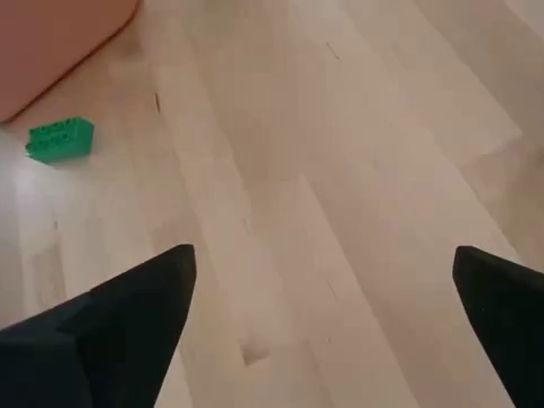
| forward distance from fingertips along the tool axis to the green block | 25.4 cm |
| lateral correction for the green block | left |
